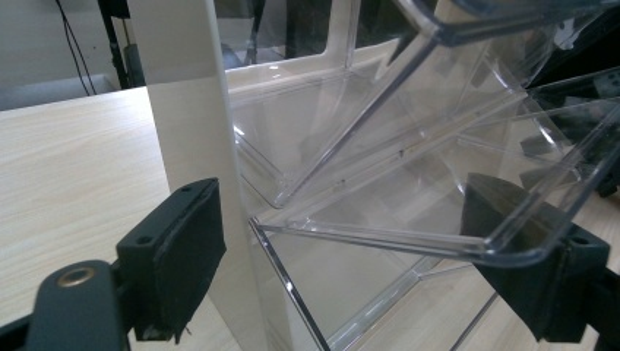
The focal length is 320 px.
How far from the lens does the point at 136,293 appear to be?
0.06 meters

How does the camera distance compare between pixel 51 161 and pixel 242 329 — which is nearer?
pixel 242 329

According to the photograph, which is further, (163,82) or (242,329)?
(242,329)

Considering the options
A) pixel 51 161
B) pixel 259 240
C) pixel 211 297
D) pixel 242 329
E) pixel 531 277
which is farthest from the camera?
pixel 51 161

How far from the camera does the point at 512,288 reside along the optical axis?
7.6cm

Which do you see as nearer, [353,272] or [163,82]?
[163,82]

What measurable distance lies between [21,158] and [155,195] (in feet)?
0.48

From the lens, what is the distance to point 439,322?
228mm

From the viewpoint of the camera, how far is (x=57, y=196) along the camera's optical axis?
0.904 feet

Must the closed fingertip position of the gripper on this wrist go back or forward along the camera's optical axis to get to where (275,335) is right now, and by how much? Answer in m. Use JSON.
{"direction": "forward", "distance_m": 0.040}

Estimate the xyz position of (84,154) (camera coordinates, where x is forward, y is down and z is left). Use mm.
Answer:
(322, -22, 231)

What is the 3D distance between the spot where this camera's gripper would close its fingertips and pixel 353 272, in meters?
0.15

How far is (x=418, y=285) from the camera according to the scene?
0.818ft

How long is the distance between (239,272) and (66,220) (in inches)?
7.93

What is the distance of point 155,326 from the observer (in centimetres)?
6.5

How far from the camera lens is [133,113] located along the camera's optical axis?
0.39 m

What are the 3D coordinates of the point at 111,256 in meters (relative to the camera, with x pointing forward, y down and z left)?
(0.236, 0.061, 0.148)

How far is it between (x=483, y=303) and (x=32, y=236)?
13.85 inches

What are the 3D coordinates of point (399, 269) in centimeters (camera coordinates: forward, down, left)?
(25.7, 7.6, -7.3)

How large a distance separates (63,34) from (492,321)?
1.57 m

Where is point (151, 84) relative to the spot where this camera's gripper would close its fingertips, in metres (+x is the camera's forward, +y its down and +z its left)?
(0.036, -0.051, 0.085)

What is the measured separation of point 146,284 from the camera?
0.06 metres

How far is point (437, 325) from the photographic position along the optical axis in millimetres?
226

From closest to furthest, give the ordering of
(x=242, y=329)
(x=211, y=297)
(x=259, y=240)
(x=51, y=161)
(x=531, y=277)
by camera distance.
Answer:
(x=531, y=277)
(x=259, y=240)
(x=242, y=329)
(x=211, y=297)
(x=51, y=161)

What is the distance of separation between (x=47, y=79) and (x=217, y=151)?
1544mm

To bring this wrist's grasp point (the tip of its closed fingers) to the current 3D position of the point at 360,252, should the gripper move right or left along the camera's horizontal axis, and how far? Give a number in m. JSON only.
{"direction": "right", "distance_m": 0.033}

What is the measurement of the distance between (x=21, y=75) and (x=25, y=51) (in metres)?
0.09
